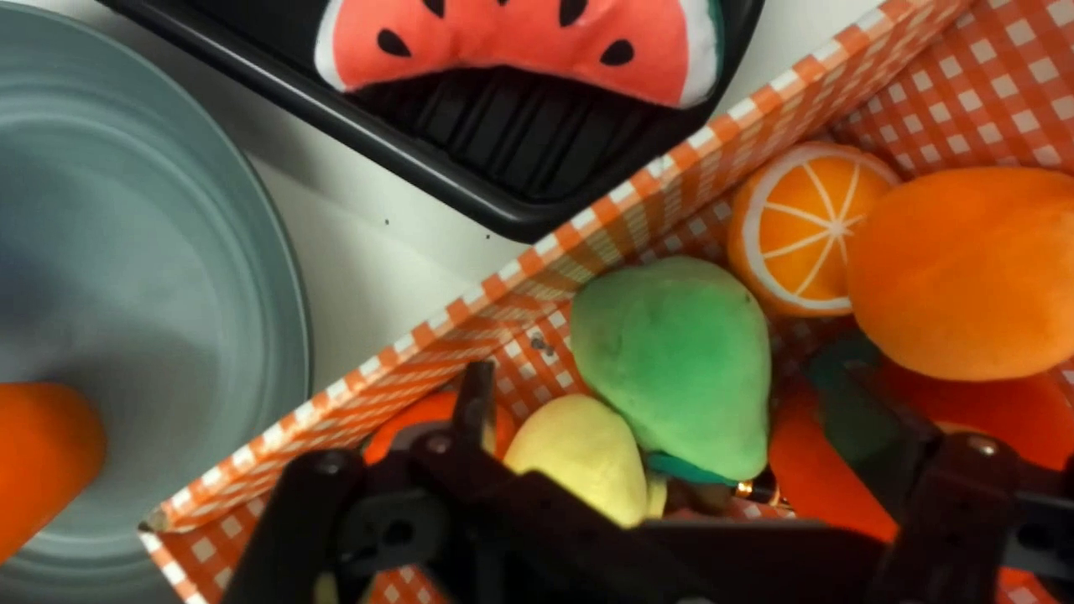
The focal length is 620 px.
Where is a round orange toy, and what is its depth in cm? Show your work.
Location: (807, 198)
Endpoints: (772, 310), (834, 144)
Apparent span = √((834 - 772)² + (310 - 144)²) = 177 px
True span ≈ 5.4 cm
Distance from the camera = focal length · true span / apparent span = 620 · 5.4 / 177 = 18.9 cm
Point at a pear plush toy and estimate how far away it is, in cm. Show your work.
Location: (669, 330)
Endpoints: (670, 257), (670, 455)
Apparent span = 455 - 257 = 198 px
True span ≈ 6.2 cm
Distance from the camera = focal length · true span / apparent span = 620 · 6.2 / 198 = 19.4 cm
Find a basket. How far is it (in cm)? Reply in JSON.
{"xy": [937, 86], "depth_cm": 17.2}
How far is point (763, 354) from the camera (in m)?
0.185
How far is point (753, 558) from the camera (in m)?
0.089
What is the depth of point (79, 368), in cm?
26.6
